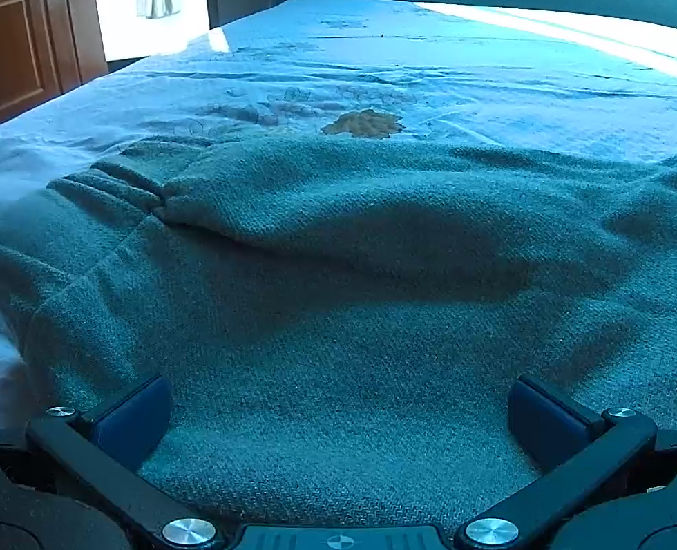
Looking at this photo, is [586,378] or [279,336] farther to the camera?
[279,336]

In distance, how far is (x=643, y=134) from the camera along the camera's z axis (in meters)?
0.336

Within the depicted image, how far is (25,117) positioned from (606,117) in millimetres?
547

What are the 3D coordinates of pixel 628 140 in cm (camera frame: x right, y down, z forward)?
(21.0, -9.6, 32.4)

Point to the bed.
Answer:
(480, 58)

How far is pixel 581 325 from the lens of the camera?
151 mm

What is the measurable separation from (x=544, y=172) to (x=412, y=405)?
6.26 inches

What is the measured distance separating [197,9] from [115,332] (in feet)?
11.605

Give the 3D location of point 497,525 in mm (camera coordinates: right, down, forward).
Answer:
(22, 35, 65)

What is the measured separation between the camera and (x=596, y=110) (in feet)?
1.248

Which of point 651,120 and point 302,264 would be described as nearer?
point 302,264

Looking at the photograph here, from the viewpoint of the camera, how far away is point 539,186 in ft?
0.678

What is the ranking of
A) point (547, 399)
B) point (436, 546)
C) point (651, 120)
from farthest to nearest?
point (651, 120) → point (547, 399) → point (436, 546)

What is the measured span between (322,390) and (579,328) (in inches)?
3.23

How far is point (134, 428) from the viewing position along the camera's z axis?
111 millimetres

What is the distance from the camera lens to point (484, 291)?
0.170m

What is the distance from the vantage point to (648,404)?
0.403 feet

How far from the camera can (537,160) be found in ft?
0.812
